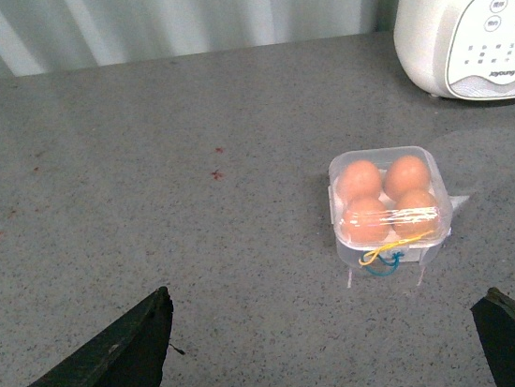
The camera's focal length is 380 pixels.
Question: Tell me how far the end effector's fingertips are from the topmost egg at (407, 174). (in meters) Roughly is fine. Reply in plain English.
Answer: Straight-line range from the fingertips to the topmost egg at (407, 174): 0.26 meters.

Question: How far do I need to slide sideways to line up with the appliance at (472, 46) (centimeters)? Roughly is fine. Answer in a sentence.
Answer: The left/right gap between the gripper fingers and the appliance at (472, 46) measures 20 centimeters right.

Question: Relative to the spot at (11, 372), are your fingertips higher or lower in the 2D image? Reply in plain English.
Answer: In the 2D image, the fingertips appear higher than the spot at (11, 372).

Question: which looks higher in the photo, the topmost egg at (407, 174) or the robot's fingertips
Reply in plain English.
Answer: The topmost egg at (407, 174) is higher in the photo.

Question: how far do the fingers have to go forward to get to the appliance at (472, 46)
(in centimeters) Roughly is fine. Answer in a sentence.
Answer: To be level with the appliance at (472, 46), the gripper must still advance 38 centimeters.

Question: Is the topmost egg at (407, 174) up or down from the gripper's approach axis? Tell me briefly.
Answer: It's down in the gripper's frame.

